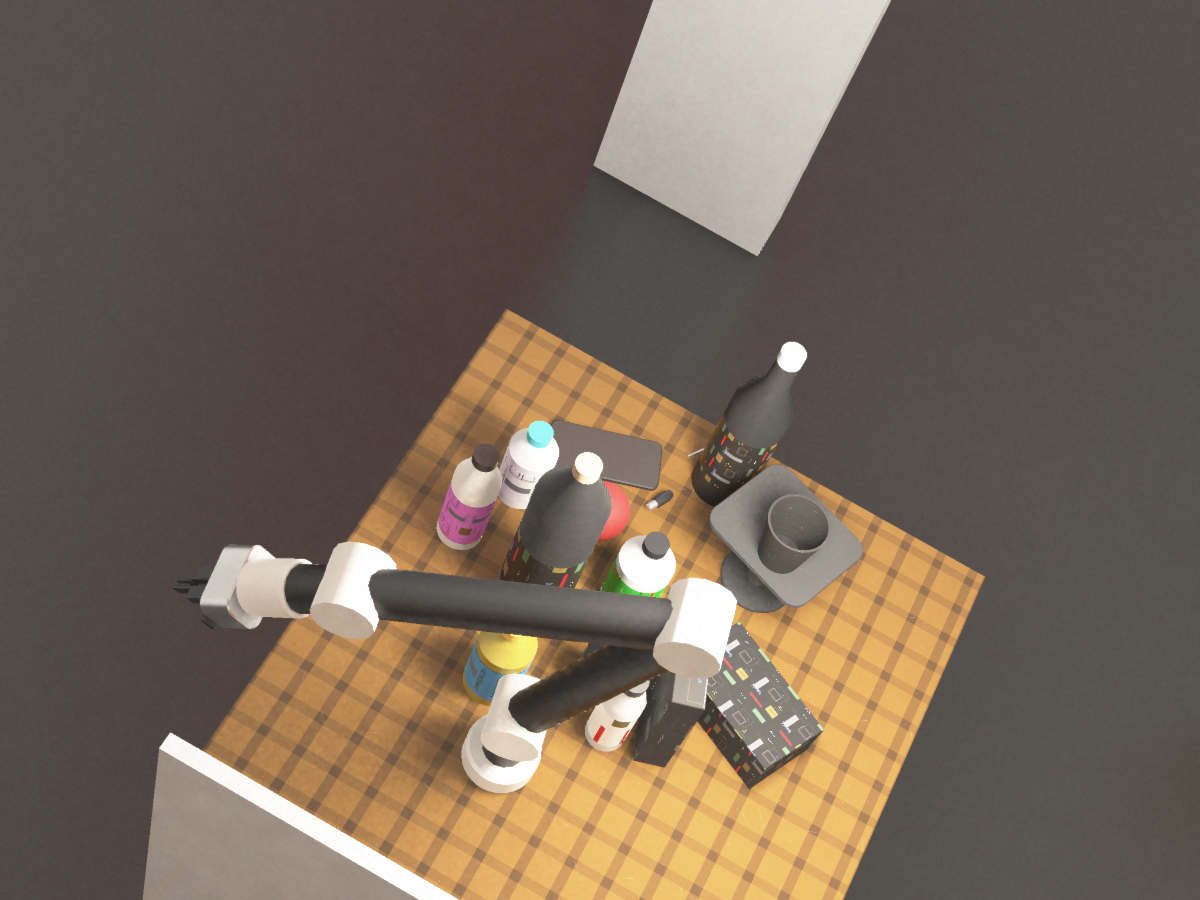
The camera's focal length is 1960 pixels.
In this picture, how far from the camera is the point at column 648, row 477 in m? 2.45 m
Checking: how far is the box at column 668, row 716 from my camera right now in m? 2.14 m
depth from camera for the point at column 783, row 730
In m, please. 2.25 m
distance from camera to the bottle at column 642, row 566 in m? 2.25 m
